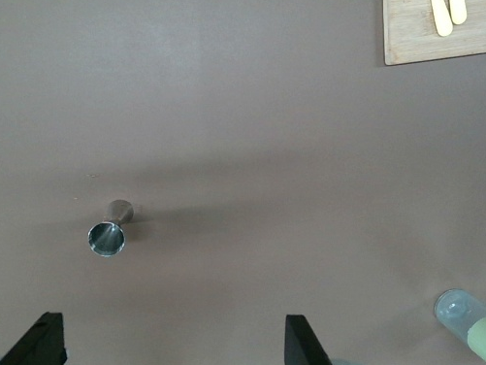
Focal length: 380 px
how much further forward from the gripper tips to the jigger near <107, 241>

about 34.1 cm

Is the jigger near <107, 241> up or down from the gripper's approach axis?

down

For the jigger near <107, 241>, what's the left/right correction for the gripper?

11.6 cm left

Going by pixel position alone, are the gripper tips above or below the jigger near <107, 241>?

below

